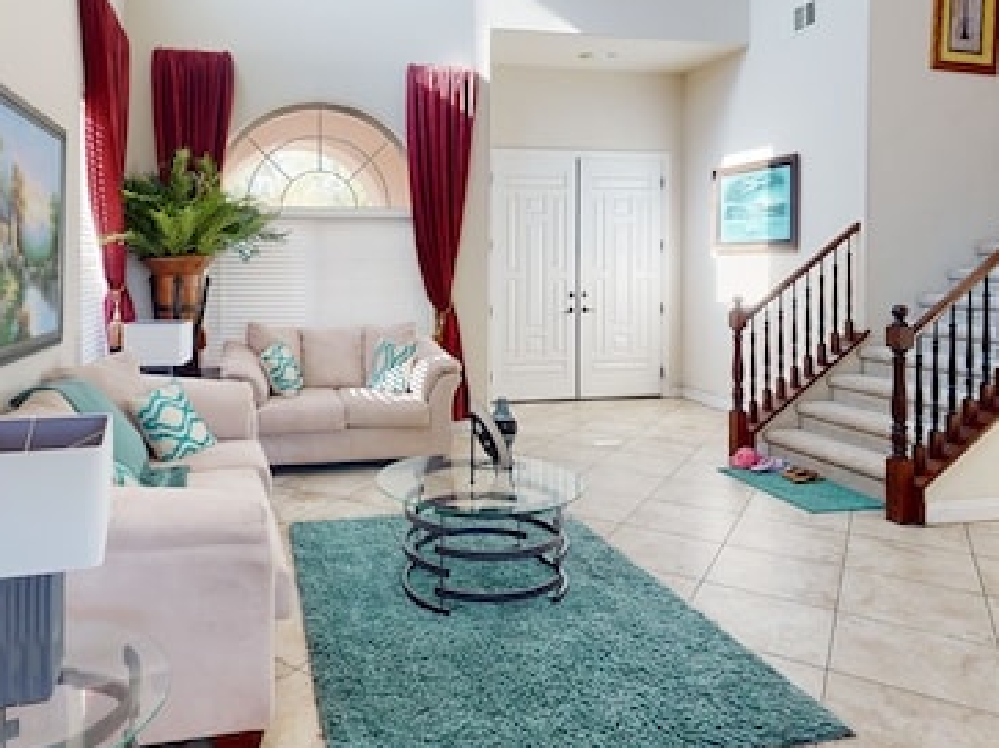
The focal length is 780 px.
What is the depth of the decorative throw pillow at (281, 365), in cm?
481.2
